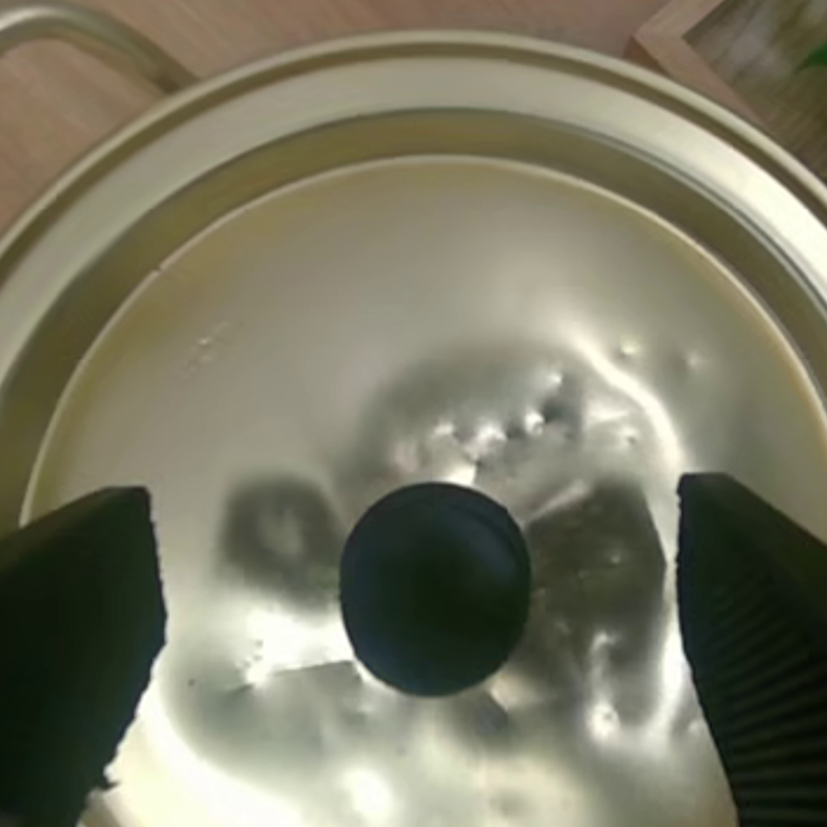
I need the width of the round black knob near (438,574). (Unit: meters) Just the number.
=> 0.026
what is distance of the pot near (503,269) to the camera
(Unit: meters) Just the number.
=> 0.147
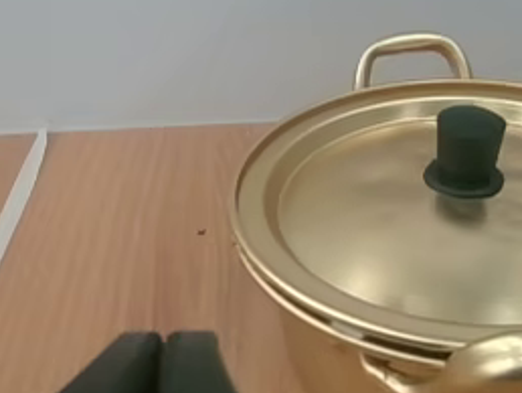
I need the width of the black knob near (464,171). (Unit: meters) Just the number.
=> 0.020
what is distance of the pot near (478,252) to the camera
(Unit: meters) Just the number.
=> 0.250
